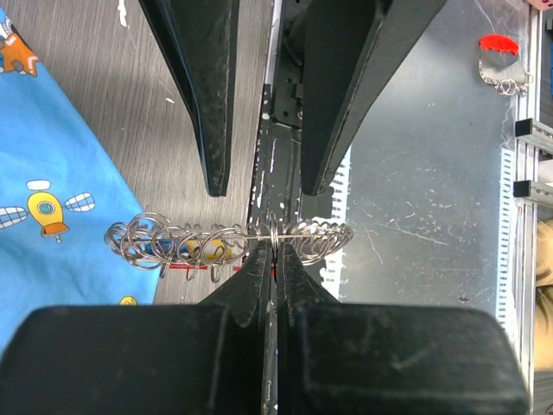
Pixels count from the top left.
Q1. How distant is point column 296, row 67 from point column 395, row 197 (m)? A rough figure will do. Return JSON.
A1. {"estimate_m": 0.22}

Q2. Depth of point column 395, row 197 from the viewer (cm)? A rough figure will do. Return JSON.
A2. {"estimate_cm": 47}

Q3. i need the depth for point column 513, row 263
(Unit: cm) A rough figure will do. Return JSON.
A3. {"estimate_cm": 60}

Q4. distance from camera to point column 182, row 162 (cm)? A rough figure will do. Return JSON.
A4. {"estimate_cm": 34}

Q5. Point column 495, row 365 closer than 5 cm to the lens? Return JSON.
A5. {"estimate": true}

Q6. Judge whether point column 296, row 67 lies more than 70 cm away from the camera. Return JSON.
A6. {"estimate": false}

